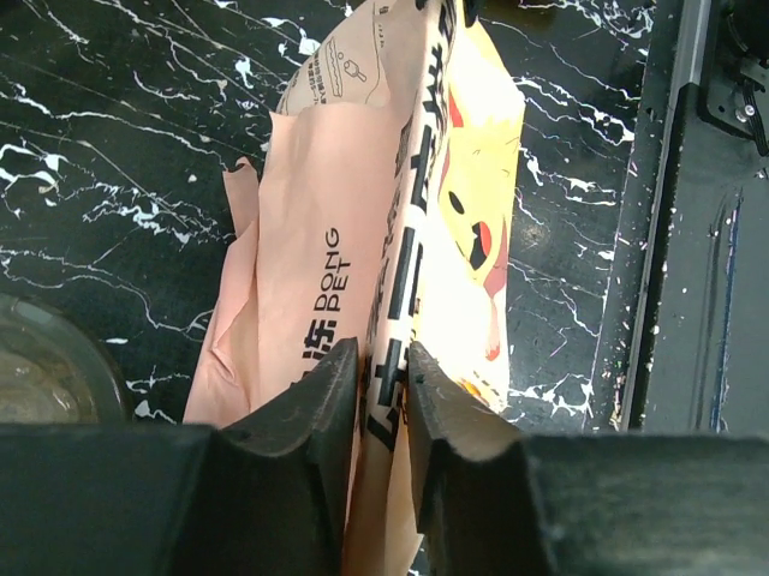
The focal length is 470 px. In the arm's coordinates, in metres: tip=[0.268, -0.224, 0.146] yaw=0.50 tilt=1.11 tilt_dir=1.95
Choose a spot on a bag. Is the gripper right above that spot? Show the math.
Bag: pixel (377, 216)
Going straight down, the gripper lands at: (380, 353)
Offset right in the picture ~ -0.001 m
Offset up in the picture ~ 0.046 m
Picture right, in the arm's axes = (cos(yaw), sin(yaw)) = (cos(0.50), sin(0.50)) = (0.878, 0.479)
Picture up, in the arm's axes = (-sin(yaw), cos(yaw)) = (-0.479, 0.878)
Move = offset right * picture right + offset up * picture up = -0.001 * (0.878, 0.479) + 0.046 * (-0.479, 0.878) = (-0.023, 0.040) m
Goal = tip + move = (0.268, -0.224) + (-0.023, 0.040) = (0.245, -0.184) m
Distance to move = sqrt((-0.023)**2 + 0.040**2) = 0.046 m
Lined up (within 0.02 m)? 0.046 >= 0.02, so no
